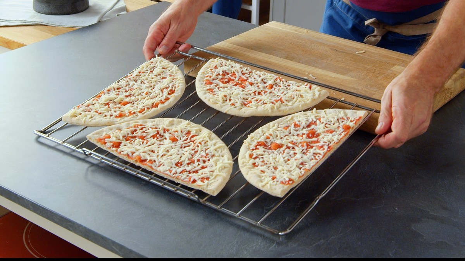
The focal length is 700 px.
Question: What depth does the camera see the half pizza at (x=170, y=151) at? In mm, please.
Answer: Maybe 1042 mm.

